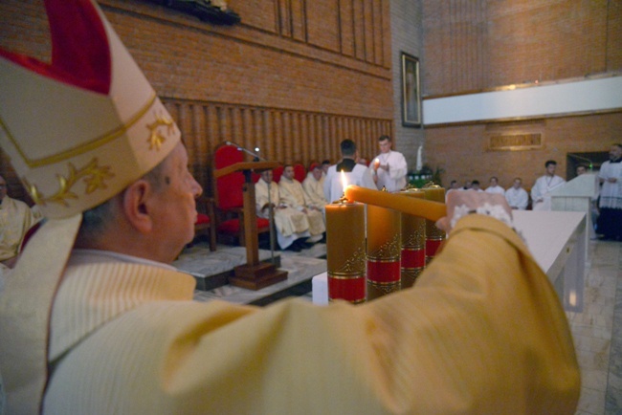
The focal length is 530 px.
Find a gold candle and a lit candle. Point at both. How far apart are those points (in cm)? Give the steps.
Gold candle: pixel (397, 202), depth ≈ 118.3 cm
Lit candle: pixel (345, 251), depth ≈ 129.3 cm
Gap across the image ≈ 15.9 cm
Depth gap = 129.3 - 118.3 = 11.0 cm
Straight-line distance = √(gap across the image² + depth gap²) = √(15.9² + 11.0²) = 19.3 cm
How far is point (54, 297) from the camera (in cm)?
103.0
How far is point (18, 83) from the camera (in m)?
1.037
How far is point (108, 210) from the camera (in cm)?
108.1
